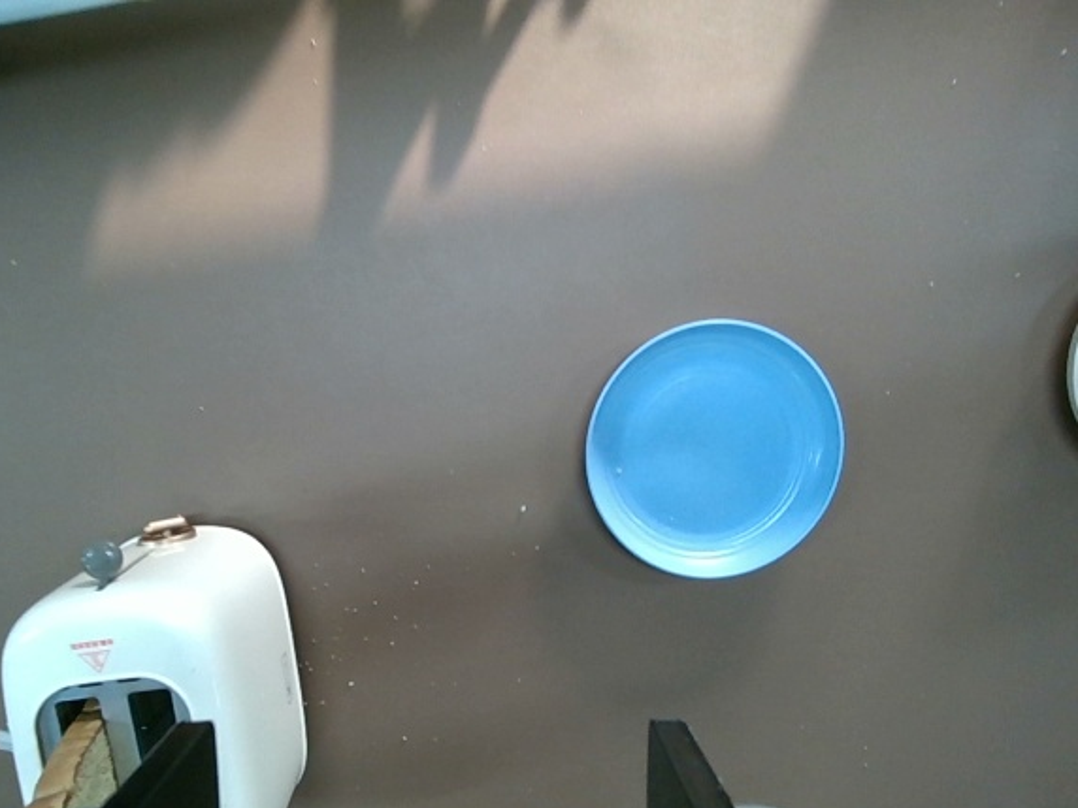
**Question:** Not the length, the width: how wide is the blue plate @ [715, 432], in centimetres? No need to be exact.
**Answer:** 20 centimetres

